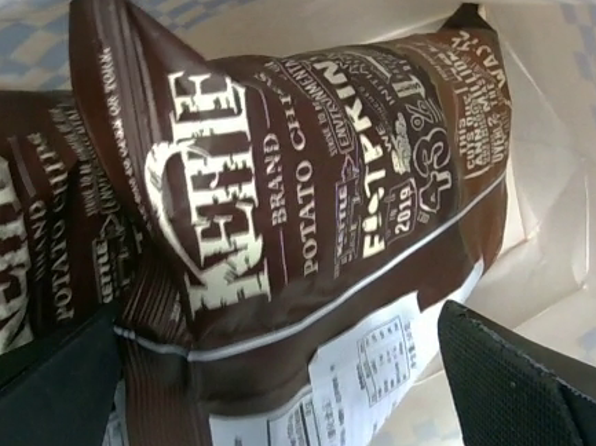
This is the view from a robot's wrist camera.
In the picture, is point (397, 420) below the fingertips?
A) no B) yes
B)
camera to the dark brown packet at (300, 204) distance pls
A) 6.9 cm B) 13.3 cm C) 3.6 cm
B)
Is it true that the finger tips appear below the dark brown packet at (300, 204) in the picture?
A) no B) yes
B)
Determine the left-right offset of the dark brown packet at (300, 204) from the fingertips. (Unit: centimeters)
0.6 cm right
